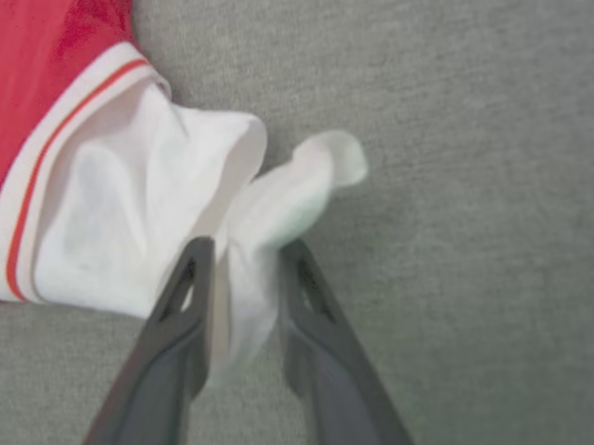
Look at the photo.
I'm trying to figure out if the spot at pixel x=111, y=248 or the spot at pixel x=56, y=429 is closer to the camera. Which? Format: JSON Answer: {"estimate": "spot at pixel x=111, y=248"}
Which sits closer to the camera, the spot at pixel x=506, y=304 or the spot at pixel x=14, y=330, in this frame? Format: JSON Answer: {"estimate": "spot at pixel x=506, y=304"}
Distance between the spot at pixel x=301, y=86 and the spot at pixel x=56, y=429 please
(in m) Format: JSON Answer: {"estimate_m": 0.140}
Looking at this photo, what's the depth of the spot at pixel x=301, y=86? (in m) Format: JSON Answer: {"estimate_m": 0.151}
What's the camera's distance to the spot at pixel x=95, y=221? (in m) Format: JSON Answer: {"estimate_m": 0.135}
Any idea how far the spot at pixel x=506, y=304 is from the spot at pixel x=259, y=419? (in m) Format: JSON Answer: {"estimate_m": 0.075}
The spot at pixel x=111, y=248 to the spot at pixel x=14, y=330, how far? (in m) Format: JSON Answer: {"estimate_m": 0.065}
